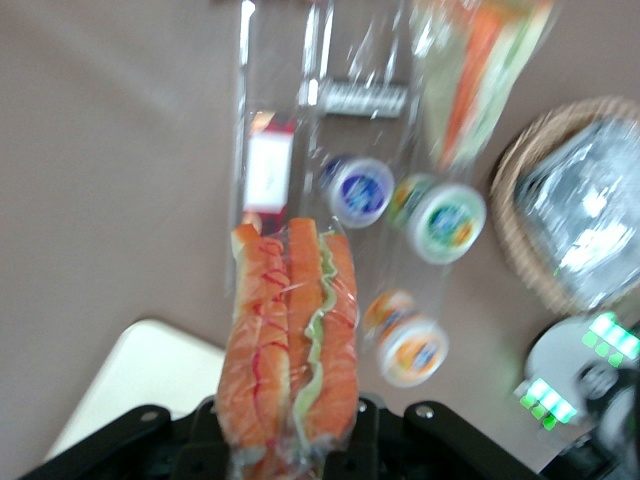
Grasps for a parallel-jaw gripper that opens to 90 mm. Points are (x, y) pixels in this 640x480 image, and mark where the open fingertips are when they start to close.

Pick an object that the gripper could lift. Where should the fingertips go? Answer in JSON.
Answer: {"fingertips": [[327, 221], [382, 155]]}

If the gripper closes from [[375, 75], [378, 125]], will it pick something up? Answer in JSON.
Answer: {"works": true}

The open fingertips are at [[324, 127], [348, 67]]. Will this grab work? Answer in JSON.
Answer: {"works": true}

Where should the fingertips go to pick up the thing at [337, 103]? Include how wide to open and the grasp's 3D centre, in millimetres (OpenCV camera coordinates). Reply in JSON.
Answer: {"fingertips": [[358, 125], [361, 73]], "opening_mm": 49, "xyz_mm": [36, -141, 386]}

